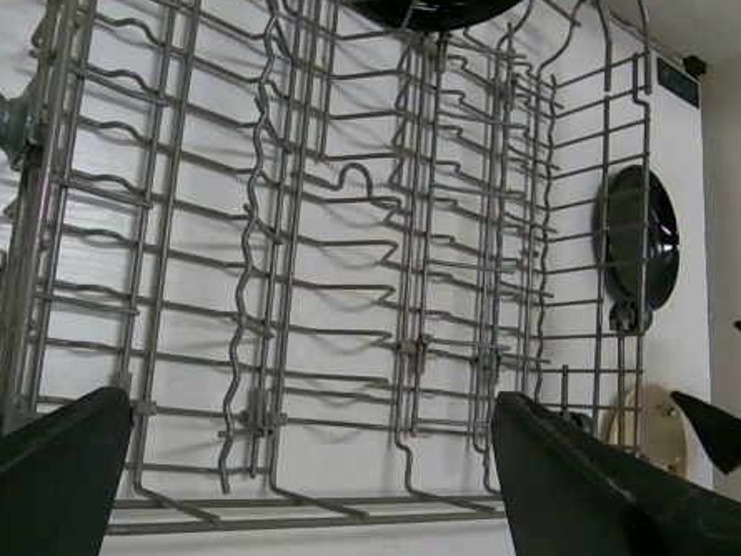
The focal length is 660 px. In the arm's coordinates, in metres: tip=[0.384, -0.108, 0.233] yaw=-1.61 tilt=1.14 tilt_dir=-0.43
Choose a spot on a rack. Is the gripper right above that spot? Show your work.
Rack: at (307, 223)
Going straight down, the gripper lands at: (34, 402)
Gap right in the picture ≈ 0.160 m
Gap up in the picture ≈ 0.116 m
Picture right, in the arm's axes = (cos(yaw), sin(yaw)) = (cos(-1.61), sin(-1.61)) = (-0.039, -0.999)
Picture up, in the arm's axes = (-sin(yaw), cos(yaw)) = (0.999, -0.039)
Move = gap right · picture right + gap up · picture up = 0.160 · (-0.039, -0.999) + 0.116 · (0.999, -0.039) = (0.110, -0.164) m
New position = tip + move = (0.384, -0.108) + (0.110, -0.164) = (0.494, -0.272) m
Length of the move = √(0.110² + (-0.164)²) = 0.197 m
Lined up (within 0.02 m)? 0.197 ≥ 0.02, so no
